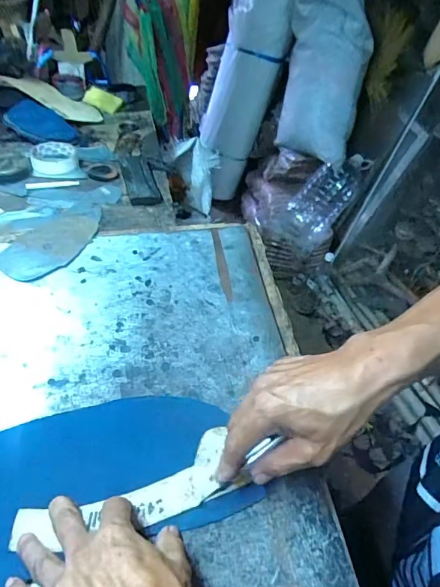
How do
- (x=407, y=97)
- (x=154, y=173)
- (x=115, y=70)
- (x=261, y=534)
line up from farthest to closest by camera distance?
(x=407, y=97), (x=115, y=70), (x=154, y=173), (x=261, y=534)

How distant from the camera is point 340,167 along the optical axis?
181.6 cm

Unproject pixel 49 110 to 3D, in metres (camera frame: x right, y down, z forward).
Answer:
(-0.380, -0.407, 0.945)

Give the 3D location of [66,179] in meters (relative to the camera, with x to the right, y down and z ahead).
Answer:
(-0.275, -0.203, 0.760)

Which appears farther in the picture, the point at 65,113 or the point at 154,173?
the point at 65,113

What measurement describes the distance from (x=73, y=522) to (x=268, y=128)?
2.226 meters

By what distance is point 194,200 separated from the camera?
46.43 inches

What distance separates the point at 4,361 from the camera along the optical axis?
45.4 centimetres

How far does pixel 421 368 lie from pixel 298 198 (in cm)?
156.3

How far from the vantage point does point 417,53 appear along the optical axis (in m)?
1.827

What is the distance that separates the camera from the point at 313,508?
379 millimetres

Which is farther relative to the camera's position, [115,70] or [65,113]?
[115,70]

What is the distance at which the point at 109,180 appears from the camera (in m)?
0.777

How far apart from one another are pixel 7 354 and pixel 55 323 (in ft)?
0.199

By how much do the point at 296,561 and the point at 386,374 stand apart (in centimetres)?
16.8

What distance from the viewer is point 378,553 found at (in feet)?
2.106

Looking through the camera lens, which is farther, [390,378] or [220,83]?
[220,83]

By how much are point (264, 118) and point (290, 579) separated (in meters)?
2.208

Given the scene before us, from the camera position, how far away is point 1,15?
3.542 feet

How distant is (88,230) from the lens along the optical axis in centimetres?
61.7

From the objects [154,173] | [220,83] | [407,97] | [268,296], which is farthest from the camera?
[220,83]

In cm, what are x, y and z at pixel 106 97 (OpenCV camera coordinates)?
(-28.3, -48.5, 105.5)

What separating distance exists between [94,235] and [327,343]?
1.380 metres
